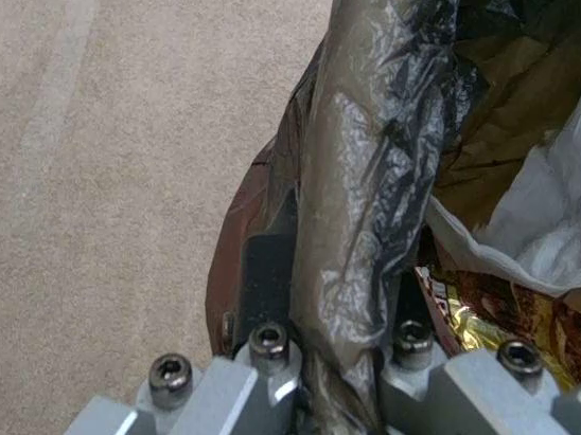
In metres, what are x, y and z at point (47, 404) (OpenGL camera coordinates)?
(-0.227, -0.132, -0.484)

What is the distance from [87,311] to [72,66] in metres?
0.29

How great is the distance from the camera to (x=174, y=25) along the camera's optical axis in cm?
75.0

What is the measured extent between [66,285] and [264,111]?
0.30 m

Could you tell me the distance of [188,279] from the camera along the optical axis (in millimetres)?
559

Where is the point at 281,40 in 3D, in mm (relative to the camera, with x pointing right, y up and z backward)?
(-13, 196, -757)

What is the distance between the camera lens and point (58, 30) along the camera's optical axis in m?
0.72

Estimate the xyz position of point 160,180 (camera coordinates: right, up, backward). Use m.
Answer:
(-0.156, 0.034, -0.622)

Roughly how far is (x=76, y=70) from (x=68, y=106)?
2.13 inches

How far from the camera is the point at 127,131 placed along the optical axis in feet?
2.13

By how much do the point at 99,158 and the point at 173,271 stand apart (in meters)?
0.16

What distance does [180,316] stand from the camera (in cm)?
53.7

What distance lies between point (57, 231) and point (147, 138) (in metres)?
0.14

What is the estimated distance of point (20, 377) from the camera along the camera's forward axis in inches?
19.33

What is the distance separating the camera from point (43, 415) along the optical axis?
0.48 m

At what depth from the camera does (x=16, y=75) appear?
0.67m

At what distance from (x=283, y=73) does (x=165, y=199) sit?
0.741 feet

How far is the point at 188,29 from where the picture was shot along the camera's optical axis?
2.456 ft
